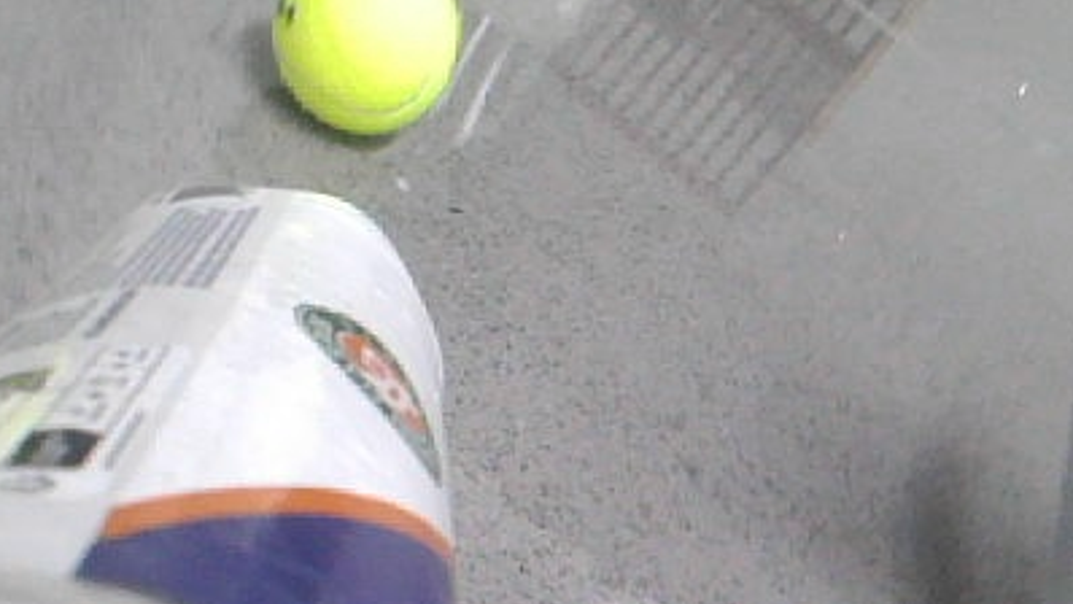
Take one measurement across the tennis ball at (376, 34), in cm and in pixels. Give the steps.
True size: about 6.7 cm
Edges: (279, 2), (453, 60)
Apparent size = sqrt((453 - 279)^2 + (60 - 2)^2) = 183 px
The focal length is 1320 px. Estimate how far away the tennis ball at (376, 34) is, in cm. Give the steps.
Depth = focal length * true size / apparent size = 1320 * 6.7 / 183 = 48.3 cm
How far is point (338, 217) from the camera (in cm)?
19.9
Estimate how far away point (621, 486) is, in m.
0.442
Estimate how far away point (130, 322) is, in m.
0.146
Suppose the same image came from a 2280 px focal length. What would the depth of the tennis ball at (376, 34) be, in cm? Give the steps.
Depth = focal length * true size / apparent size = 2280 * 6.7 / 183 = 83.5 cm
